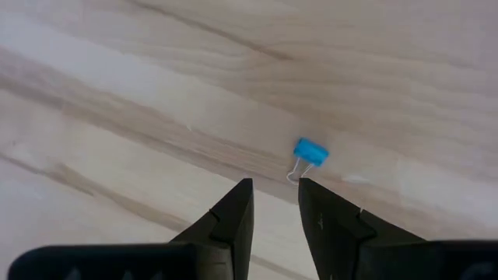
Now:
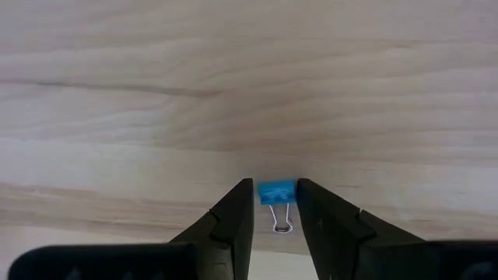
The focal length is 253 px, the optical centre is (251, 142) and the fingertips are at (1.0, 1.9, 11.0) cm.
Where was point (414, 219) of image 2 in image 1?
[413, 209]
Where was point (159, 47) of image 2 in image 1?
[256, 8]
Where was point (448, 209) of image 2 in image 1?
[441, 208]
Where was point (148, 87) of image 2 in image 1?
[235, 37]
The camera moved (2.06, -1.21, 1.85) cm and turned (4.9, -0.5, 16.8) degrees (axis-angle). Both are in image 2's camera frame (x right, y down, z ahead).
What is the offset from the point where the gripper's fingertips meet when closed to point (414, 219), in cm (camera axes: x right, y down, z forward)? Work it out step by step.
Same point in image 1: (413, 209)
Lens distortion: small
Corrected for the turn = (413, 209) rotated by (-4.9, 0.5, -16.8) degrees = (435, 181)
Disparity in y = 181 - 219 = -38 px
Pixels from centre = 181 - 142 = 39 px
Depth = (focal length * move down - pixels from centre * move ahead) / disparity = (253 * (-1.21) - 39 * 1.85) / (-38) = (-306.13 - 72.15) / (-38) = -378.28 / (-38) = 10.0 cm
Right of the camera = (x - centre x) * depth / focal length = (414 - 251) * 10.0 / 253 = 6.4 cm
Down from the camera = (y - centre y) * depth / focal length = (219 - 142) * 10.0 / 253 = 3.0 cm
Offset = (right, down, depth) - fingertips = (6.4, 3.0, 10.0) - (1.0, 1.9, 11.0) = (5.4, 1.1, -1.0) cm
Would the fingertips close on that exact spot? no
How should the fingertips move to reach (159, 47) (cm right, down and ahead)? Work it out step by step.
Same point in image 1: (256, 8)
Lens distortion: small
Corrected for the turn = (256, 8) rotated by (-4.9, 0.5, -16.8) degrees = (224, 38)
Disparity in x = 224 - 159 = 65 px
Pixels from centre = 224 - 251 = -27 px
Depth = (focal length * move right - pixels from centre * move ahead) / disparity = (253 * 2.06 - (-27) * 1.85) / 65 = (521.18 - (-49.95)) / 65 = 571.13 / 65 = 8.8 cm
Right of the camera = (x - centre x) * depth / focal length = (159 - 251) * 8.8 / 253 = -3.2 cm
Down from the camera = (y - centre y) * depth / focal length = (47 - 142) * 8.8 / 253 = -3.3 cm
Offset = (right, down, depth) - fingertips = (-3.2, -3.3, 8.8) - (1.0, 1.9, 11.0) = (-4.2, -5.2, -2.2) cm
Would the fingertips close on that exact spot? no
